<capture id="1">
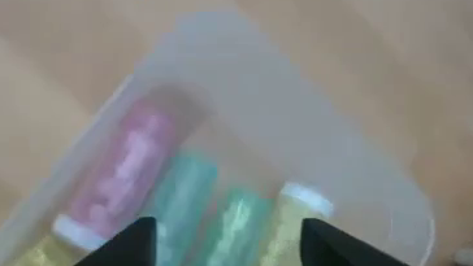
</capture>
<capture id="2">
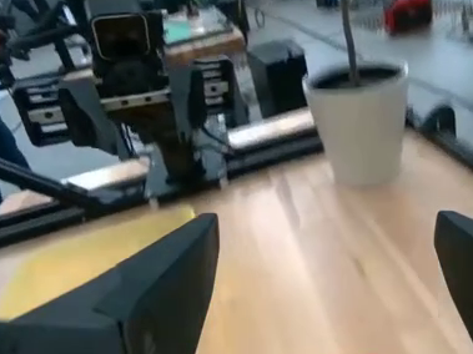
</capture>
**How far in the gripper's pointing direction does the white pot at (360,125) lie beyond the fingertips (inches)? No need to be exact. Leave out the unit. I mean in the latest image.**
15

